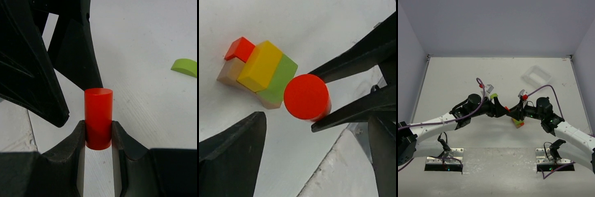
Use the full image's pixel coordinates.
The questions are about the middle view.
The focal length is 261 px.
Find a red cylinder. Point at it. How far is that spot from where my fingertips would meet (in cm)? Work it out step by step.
Where the fingertips would meet: at (314, 129), depth ≈ 14.8 cm
Red cylinder: at (307, 97), depth ≈ 14.2 cm
Ahead = object depth − fingertip depth = 14.2 − 14.8 = -0.6 cm
Right of the fingertips ≈ -0.3 cm
Down from the fingertips ≈ -1.9 cm
Distance = √(ahead² + right² + down²) = √((-0.6)² + (-0.3)² + (-1.9)²) = 2.0 cm
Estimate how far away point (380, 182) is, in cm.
11.9
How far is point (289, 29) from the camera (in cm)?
38.0
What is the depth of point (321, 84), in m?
0.14
